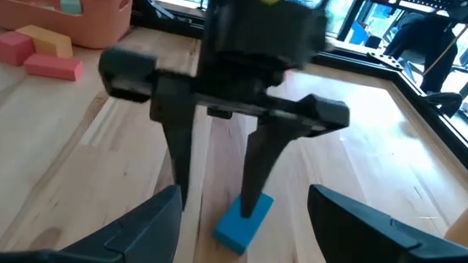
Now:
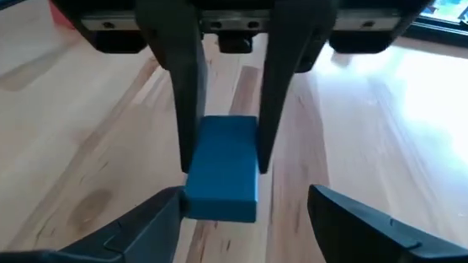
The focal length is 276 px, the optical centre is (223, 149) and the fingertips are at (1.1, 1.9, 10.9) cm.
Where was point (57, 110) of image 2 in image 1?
[7, 155]
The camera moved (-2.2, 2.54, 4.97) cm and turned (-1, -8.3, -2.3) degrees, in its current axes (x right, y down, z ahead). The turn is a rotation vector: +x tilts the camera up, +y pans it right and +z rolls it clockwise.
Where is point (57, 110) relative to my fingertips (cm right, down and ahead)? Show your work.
Same point in image 1: (7, 155)
Lens distortion: small
Without the rotation = (7, 155) rotated by (1, 8.3, 2.3) degrees = (65, 143)
Shift in y = 143 − 110 = 33 px
Pixels from centre = 143 − 149 = -6 px
Depth = (focal length × move down − pixels from centre × move ahead) / shift = (276 × 2.54 − (-6) × 4.97) / 33 = (701.04 − (-29.82)) / 33 = 730.86 / 33 = 22.1 cm
Right of the camera ≈ -13.4 cm
Down from the camera ≈ -3.2 cm
From the fingertips = (right, down, depth) − fingertips = (-13.4, -3.2, 22.1) − (1.1, 1.9, 10.9) = (-14.5, -5.1, 11.2) cm
Between the fingers? no
